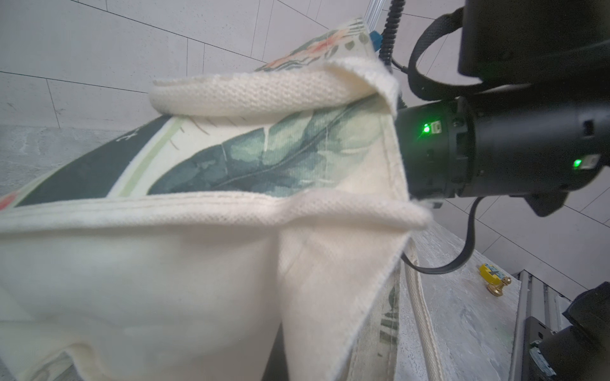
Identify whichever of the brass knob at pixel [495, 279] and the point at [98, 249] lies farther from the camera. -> the brass knob at pixel [495, 279]
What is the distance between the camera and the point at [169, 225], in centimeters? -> 8.1 cm
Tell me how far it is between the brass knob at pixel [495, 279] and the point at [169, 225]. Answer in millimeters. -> 630 mm
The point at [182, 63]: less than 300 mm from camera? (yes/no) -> no
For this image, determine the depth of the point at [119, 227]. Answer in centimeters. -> 7.9 cm
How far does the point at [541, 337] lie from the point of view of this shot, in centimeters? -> 34.7 cm
